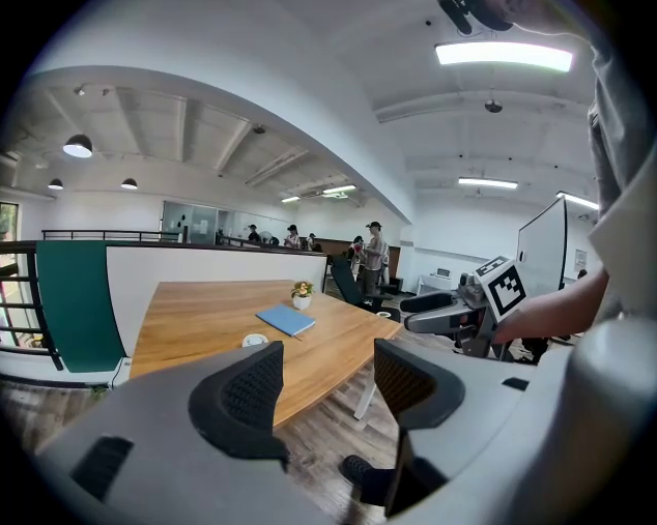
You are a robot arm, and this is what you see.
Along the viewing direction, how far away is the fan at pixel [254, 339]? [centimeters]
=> 39.7 cm.
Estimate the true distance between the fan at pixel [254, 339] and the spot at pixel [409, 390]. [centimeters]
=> That's roughly 45.3 cm.
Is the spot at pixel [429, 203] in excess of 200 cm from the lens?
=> yep
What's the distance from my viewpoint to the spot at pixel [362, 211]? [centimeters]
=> I'd say 536.1 cm.
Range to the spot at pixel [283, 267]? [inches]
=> Looks like 52.8 in.
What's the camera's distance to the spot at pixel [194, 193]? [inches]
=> It's roughly 168.3 in from the lens.
